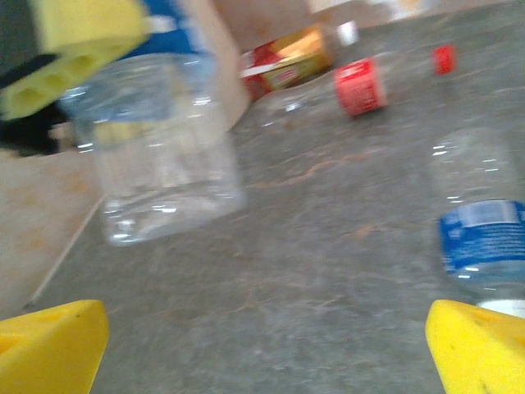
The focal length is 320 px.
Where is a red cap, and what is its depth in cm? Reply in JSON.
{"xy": [444, 55], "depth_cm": 34.8}
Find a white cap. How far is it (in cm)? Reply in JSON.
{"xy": [347, 30], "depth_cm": 46.0}
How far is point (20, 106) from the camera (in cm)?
13.0
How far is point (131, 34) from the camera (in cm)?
13.1
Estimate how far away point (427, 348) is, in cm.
25.8
